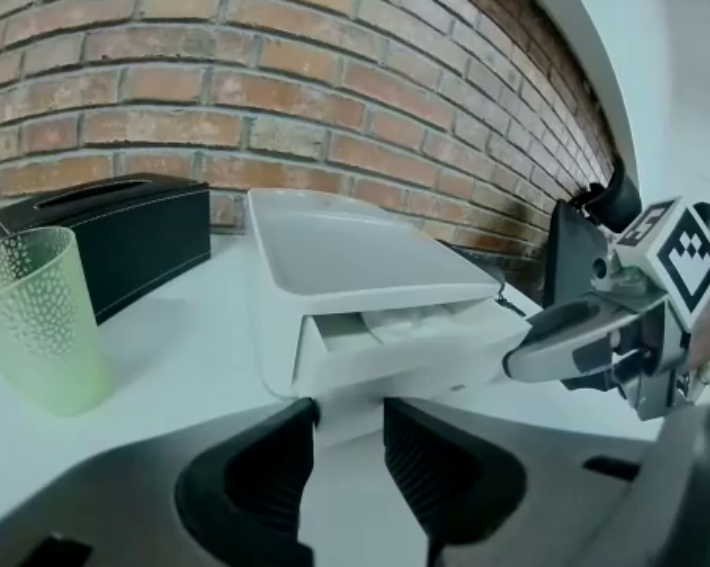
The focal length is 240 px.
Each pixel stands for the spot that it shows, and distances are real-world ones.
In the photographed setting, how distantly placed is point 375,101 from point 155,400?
451 mm

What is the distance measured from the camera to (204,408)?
4.70 inches

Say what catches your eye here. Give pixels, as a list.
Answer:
- drawer (402, 345)

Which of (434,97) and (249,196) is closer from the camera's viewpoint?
(249,196)

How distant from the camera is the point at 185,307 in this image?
0.185 metres

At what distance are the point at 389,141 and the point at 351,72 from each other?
0.128m

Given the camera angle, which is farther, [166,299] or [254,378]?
[166,299]

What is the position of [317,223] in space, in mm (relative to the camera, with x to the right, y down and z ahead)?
(-34, -55, 208)

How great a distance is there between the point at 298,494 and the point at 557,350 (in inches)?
6.91

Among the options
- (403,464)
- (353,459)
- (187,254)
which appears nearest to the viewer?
(403,464)

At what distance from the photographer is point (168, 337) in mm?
153

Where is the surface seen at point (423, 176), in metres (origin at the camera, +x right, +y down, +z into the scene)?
(0.137, -0.212, 0.433)

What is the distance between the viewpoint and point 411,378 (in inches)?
4.27

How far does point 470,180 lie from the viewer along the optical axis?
1.602 ft

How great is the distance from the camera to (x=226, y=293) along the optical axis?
21.8 centimetres

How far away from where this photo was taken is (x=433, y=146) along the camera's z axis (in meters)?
0.405

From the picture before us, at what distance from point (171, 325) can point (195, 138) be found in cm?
25.5

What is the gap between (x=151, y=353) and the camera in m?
0.136
